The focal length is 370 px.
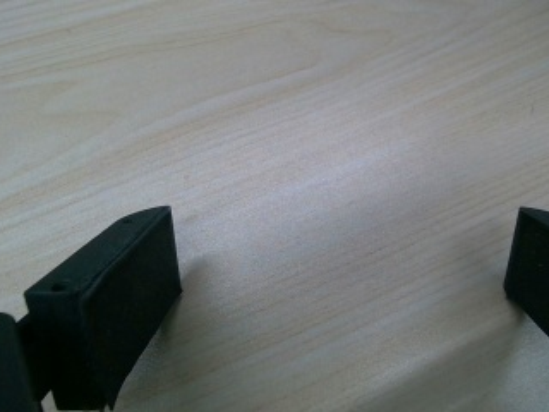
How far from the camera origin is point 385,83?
0.474ft

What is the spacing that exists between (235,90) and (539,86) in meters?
0.121

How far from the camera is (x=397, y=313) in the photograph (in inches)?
3.99

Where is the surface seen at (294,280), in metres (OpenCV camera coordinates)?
(0.006, 0.022, 0.108)

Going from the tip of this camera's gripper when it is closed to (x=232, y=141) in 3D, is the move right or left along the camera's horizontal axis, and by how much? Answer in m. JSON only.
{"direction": "left", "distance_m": 0.035}

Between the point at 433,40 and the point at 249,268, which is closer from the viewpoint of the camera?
the point at 249,268

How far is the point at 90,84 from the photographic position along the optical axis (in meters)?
0.153

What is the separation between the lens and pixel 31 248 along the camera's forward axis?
12.0cm

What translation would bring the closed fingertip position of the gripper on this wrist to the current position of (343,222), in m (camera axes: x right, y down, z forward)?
(0.002, -0.002, 0.004)

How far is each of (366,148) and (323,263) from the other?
4.6 centimetres

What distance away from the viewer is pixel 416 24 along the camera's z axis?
16.1 cm

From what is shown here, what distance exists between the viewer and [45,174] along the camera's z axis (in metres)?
0.133

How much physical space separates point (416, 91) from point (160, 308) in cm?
11.9

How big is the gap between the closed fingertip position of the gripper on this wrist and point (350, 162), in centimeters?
2.8

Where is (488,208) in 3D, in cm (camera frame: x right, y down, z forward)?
(6.9, 0.1, 11.5)

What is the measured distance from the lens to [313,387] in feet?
0.309

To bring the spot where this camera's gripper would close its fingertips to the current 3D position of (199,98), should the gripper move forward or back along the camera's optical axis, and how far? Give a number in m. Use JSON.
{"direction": "forward", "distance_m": 0.034}

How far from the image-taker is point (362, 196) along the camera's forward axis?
12.0 cm

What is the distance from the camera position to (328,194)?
12.1 cm

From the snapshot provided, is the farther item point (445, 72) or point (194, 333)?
point (445, 72)

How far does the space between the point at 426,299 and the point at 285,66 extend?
0.344 ft

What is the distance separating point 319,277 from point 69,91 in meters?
0.122

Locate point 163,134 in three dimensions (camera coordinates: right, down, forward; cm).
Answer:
(-3.9, -2.6, 13.8)

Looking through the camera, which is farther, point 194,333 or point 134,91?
point 134,91

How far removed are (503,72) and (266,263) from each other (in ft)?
0.407
